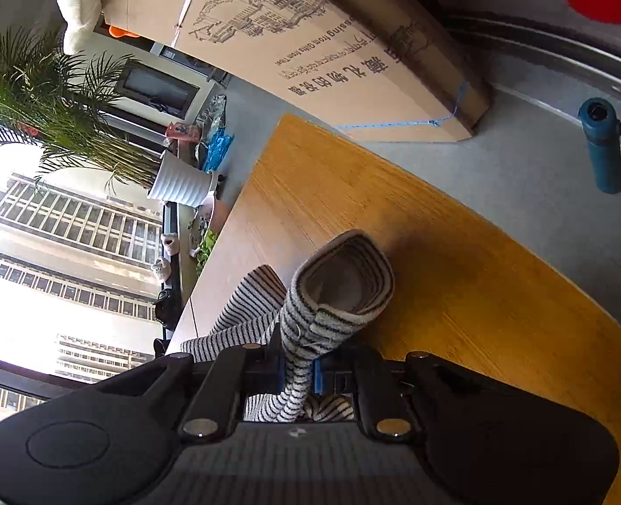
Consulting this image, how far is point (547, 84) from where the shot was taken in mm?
540

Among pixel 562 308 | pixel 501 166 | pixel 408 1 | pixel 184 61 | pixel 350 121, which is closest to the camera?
pixel 562 308

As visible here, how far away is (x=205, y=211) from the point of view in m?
1.762

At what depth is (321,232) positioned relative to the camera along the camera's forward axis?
0.228m

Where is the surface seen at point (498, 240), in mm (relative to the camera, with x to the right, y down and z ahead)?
(82, -5, 126)

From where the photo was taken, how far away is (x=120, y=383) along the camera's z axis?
67 millimetres

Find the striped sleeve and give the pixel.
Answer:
(330, 307)

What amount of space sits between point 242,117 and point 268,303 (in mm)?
2272

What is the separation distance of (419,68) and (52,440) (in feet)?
2.323

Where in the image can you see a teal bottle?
(602, 144)

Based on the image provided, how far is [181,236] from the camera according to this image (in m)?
1.819

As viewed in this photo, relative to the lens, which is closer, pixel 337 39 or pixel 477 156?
pixel 337 39

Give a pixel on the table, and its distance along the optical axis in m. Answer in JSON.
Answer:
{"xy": [448, 272], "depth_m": 0.142}

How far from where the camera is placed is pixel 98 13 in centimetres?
46.9

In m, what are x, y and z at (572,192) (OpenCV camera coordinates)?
(0.529, -0.119, 0.495)

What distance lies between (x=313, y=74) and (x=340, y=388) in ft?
2.427

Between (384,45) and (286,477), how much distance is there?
0.627 m

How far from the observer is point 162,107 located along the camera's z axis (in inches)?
128.51

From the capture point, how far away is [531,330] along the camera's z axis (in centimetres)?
10.3

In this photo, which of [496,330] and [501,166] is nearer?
[496,330]
